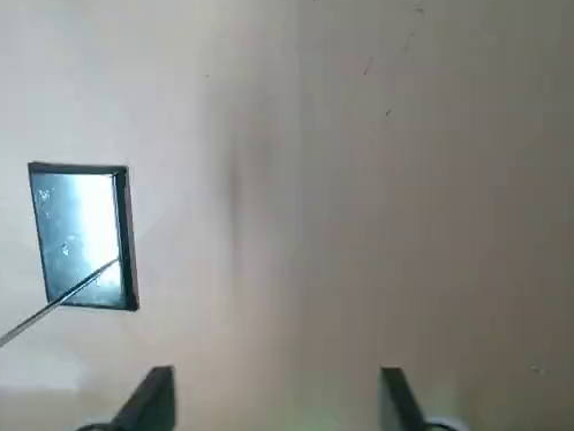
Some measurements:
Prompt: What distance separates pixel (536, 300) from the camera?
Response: 57.5cm

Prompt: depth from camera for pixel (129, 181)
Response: 60.0cm

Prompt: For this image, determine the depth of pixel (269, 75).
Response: 54.3cm

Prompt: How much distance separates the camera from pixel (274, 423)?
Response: 67.6cm

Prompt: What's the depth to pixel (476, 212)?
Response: 55.5cm

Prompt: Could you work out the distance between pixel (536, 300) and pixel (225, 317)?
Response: 42.5cm

